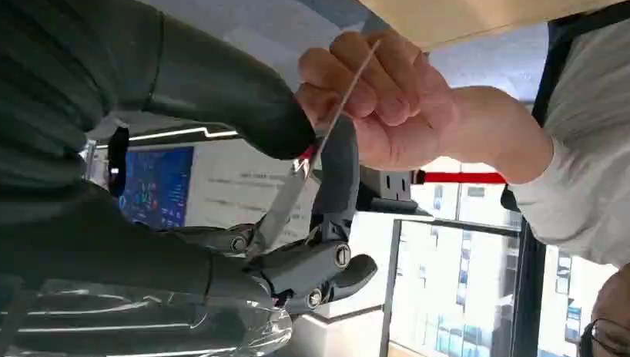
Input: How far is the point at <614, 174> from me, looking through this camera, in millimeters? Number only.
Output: 530
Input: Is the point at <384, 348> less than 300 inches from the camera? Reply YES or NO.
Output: YES.
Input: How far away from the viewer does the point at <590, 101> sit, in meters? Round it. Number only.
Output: 0.58
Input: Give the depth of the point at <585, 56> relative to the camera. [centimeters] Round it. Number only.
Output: 59
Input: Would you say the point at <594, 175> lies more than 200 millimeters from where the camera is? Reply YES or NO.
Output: YES.
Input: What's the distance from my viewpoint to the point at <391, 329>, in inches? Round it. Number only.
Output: 155
